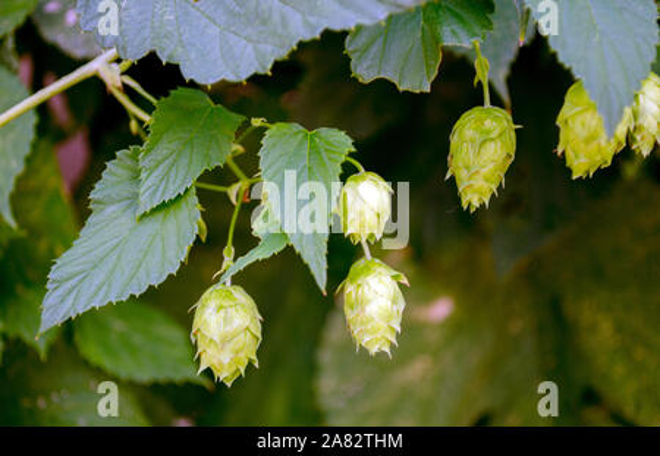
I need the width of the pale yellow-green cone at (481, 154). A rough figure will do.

0.02m

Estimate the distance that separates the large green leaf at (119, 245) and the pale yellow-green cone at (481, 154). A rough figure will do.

0.12m

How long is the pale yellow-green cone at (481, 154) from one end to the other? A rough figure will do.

0.03m

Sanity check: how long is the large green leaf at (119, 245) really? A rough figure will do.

0.07m

